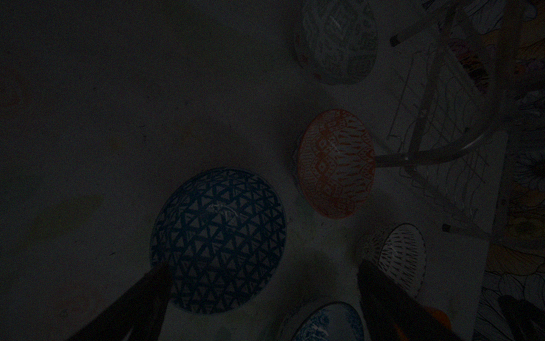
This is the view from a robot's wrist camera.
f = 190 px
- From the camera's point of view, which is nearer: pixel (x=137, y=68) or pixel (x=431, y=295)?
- Pixel (x=137, y=68)
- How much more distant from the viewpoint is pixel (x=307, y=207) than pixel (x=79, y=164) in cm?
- 10.1 centimeters
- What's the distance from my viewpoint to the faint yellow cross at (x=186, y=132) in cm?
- 20.4 centimeters
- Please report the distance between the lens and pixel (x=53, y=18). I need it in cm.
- 16.0 centimeters
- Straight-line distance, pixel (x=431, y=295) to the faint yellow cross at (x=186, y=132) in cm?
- 55.6 centimeters
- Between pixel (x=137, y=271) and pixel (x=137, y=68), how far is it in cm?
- 18.4 centimeters
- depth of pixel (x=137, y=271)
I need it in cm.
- 18.6 centimeters
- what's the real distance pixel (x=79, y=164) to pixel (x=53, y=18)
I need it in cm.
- 11.6 centimeters
